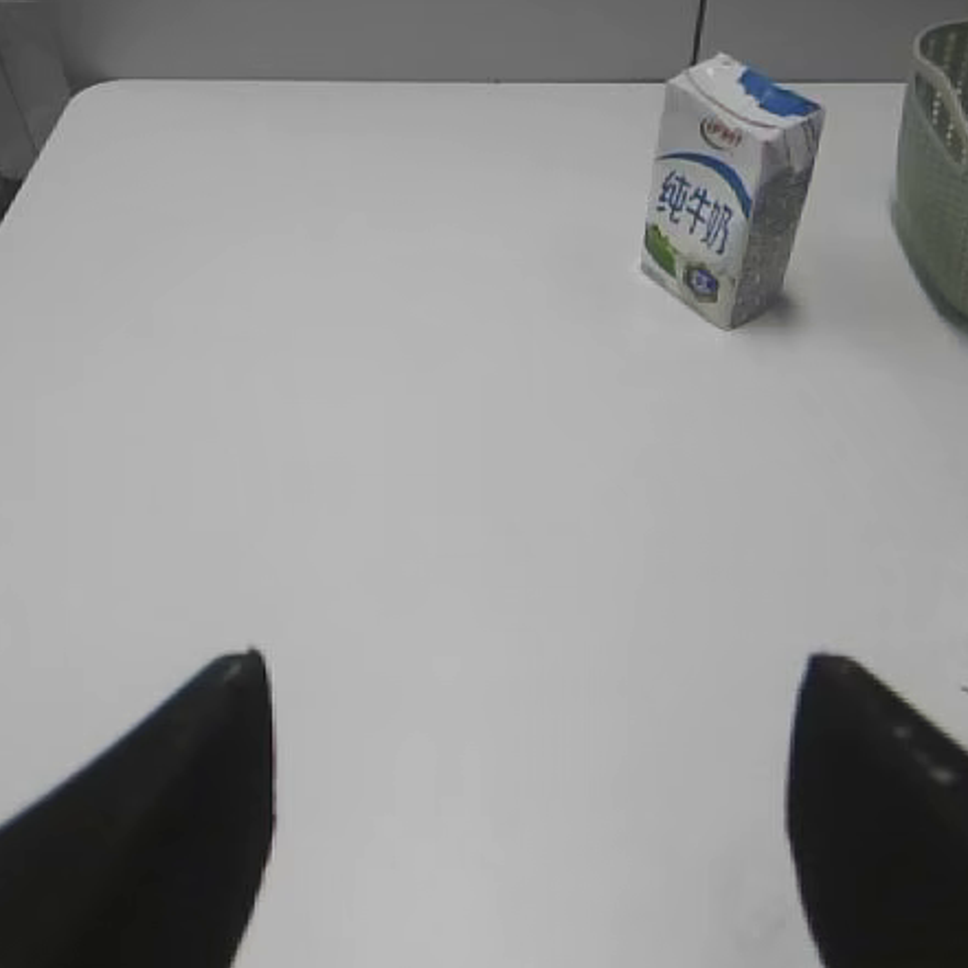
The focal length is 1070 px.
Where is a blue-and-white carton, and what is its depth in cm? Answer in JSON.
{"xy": [736, 150], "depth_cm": 46.1}
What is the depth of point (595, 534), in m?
0.437
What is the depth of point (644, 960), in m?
0.328
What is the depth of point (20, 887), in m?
0.074
